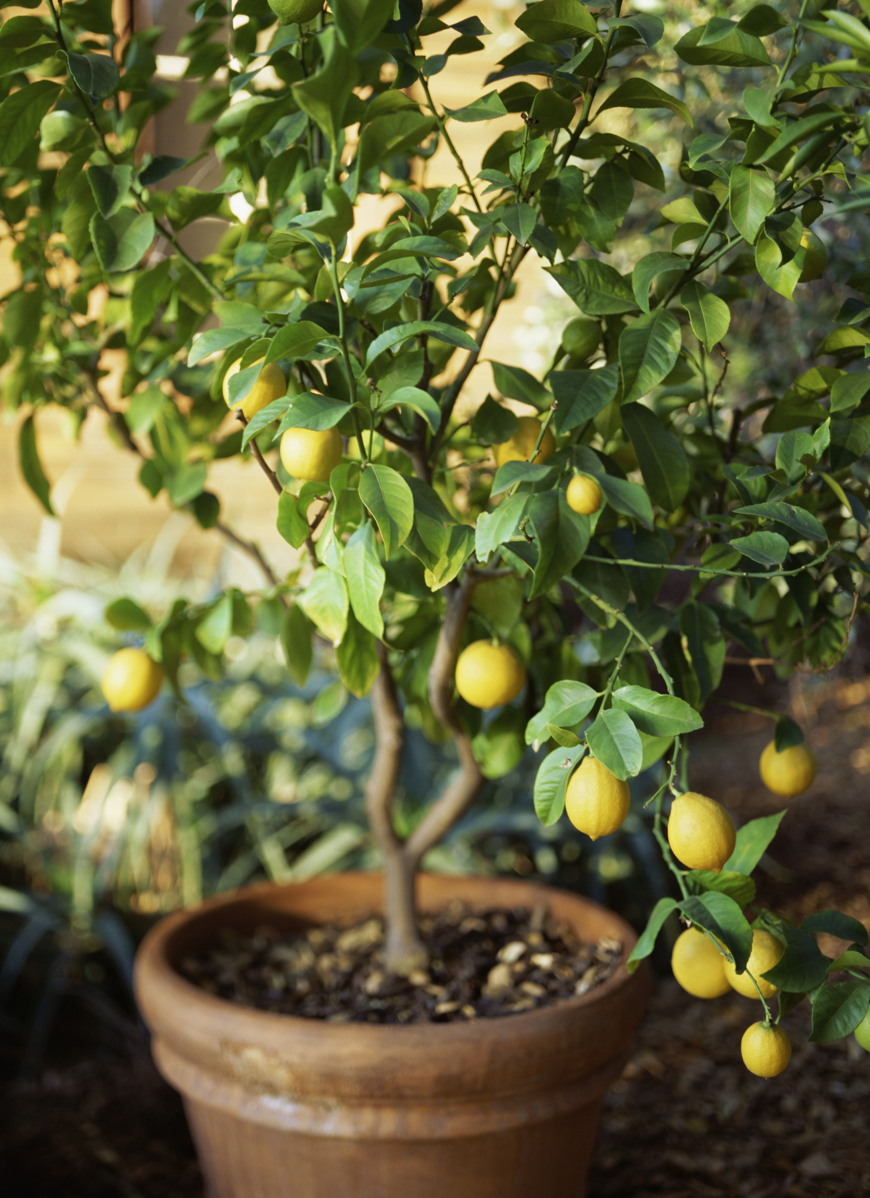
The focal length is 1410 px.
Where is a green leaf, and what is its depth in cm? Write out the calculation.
Pixel: (328, 86)
Opposite edges: (331, 145), (334, 30)
Apparent size = √((334 − 331)² + (145 − 30)²) = 115 px
Actual size ≈ 8.0 cm
Depth = focal length × actual size / apparent size = 1410 × 8.0 / 115 = 98.1 cm
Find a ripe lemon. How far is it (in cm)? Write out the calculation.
Pixel: (596, 799)
Opposite edges: (586, 755), (603, 835)
Apparent size = √((603 − 586)² + (835 − 755)²) = 82 px
Actual size ≈ 6.1 cm
Depth = focal length × actual size / apparent size = 1410 × 6.1 / 82 = 104.9 cm
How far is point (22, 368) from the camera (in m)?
1.46
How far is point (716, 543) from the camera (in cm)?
125.6
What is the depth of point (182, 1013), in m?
1.41
